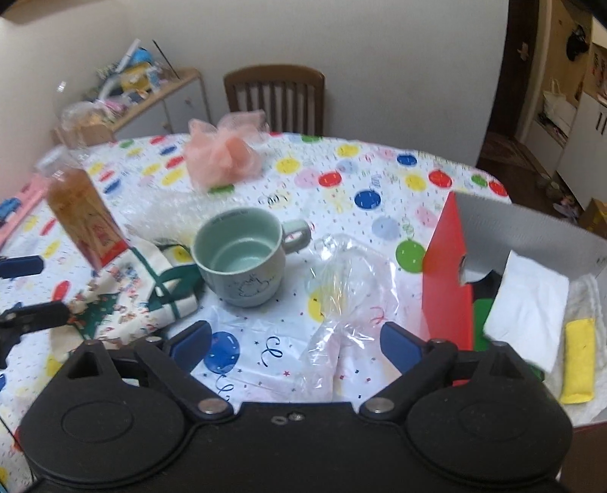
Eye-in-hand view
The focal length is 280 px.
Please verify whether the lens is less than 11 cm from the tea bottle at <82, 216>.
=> No
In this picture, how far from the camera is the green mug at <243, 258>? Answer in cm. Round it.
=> About 31 cm
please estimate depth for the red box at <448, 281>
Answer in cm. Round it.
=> About 21 cm
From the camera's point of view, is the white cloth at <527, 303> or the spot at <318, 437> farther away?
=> The white cloth at <527, 303>
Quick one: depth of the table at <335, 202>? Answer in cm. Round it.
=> About 39 cm
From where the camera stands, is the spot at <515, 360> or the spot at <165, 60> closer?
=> The spot at <515, 360>
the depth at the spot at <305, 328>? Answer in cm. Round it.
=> About 27 cm
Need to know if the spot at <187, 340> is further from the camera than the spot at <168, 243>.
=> No
